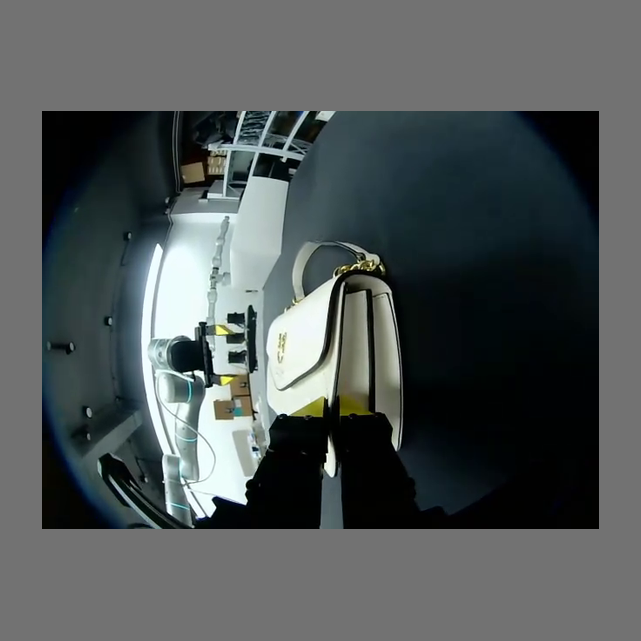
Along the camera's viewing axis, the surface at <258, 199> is 43 cm out.
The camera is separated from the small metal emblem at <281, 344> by 17 cm.
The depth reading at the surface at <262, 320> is 72 cm.
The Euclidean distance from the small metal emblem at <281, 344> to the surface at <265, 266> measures 44 cm.
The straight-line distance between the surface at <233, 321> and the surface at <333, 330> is 207 cm.
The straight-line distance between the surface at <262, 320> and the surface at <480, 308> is 74 cm.
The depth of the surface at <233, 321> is 188 cm.
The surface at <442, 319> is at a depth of 9 cm.
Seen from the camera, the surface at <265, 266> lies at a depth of 53 cm.
